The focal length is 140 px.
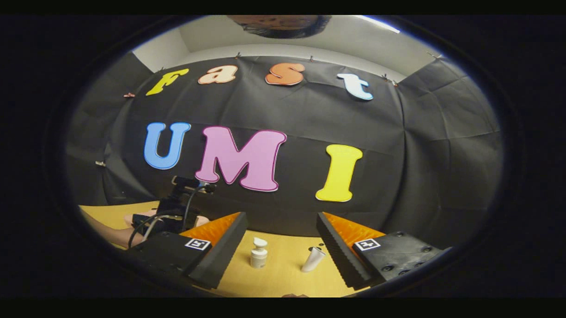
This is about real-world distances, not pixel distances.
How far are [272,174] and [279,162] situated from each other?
0.060m

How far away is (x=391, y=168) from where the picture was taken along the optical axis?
0.569 m

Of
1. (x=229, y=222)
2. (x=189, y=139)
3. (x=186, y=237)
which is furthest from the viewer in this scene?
(x=189, y=139)

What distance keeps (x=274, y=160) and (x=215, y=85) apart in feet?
1.888

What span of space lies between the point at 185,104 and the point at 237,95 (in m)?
0.312

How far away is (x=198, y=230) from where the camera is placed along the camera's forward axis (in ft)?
0.279

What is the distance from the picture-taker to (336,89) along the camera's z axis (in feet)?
1.929

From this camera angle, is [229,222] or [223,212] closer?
[229,222]

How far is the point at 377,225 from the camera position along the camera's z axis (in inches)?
22.33

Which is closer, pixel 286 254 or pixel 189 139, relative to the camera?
pixel 286 254

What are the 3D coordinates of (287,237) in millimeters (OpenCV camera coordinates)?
(24, 437, 586)

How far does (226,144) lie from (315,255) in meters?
0.588

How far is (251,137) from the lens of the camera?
570 mm

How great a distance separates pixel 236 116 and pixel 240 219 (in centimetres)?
56.8

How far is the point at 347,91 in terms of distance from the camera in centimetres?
58.7

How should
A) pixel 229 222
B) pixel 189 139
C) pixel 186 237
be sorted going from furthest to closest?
1. pixel 189 139
2. pixel 229 222
3. pixel 186 237

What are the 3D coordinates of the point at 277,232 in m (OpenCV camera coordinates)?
(-0.026, 0.393, 0.572)

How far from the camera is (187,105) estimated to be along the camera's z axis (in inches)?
21.72

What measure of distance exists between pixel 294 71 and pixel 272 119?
1.221 ft

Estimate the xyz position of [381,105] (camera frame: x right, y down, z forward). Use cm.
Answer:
(57.1, -36.4, 58.0)

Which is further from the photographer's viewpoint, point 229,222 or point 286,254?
point 286,254

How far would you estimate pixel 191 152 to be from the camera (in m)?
0.572

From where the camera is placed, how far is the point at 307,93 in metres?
0.588
